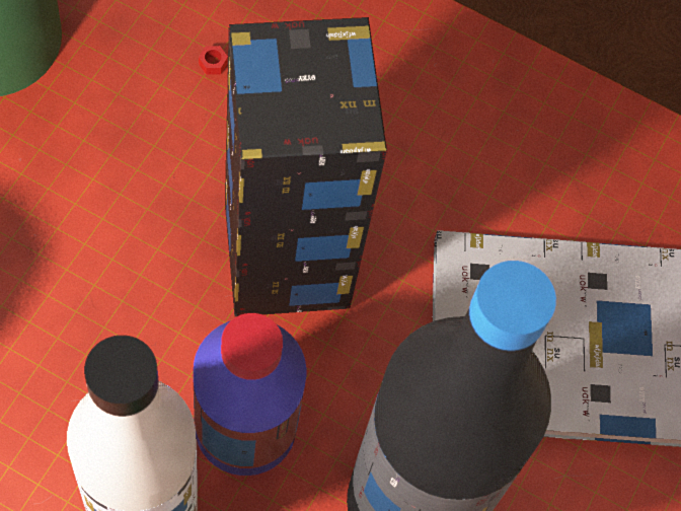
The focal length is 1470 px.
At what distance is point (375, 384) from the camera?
33.56 inches

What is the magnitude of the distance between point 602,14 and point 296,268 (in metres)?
0.548

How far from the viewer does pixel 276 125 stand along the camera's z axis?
68.9 centimetres

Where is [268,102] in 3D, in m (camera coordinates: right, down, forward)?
(-0.034, -0.072, 0.694)

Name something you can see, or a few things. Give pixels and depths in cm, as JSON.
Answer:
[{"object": "book", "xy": [617, 335], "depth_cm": 86.4}, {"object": "bottle", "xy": [132, 434], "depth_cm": 63.3}]

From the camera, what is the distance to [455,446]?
62.8 cm

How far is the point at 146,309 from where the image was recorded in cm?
86.0

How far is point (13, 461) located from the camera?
81.6 cm

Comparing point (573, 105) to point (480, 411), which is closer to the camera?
point (480, 411)

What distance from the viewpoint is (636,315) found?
0.870 m

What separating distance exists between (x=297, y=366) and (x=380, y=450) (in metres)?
0.081

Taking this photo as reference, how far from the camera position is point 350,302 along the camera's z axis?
86.1 centimetres

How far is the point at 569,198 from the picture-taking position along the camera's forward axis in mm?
913

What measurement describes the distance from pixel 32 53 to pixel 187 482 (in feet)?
1.036

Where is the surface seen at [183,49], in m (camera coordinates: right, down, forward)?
(-0.100, -0.132, 0.934)

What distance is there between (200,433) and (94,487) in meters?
0.133
